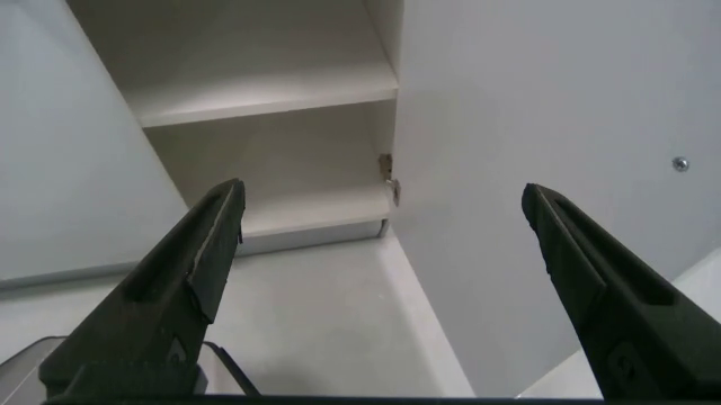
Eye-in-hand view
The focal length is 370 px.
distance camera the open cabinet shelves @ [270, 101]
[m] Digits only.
0.512
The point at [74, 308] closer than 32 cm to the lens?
no
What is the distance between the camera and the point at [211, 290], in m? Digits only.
0.093
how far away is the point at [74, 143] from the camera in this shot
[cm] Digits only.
53.3
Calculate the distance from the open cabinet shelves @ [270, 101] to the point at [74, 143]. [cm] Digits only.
29.5
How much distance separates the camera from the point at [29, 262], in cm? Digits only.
74.7
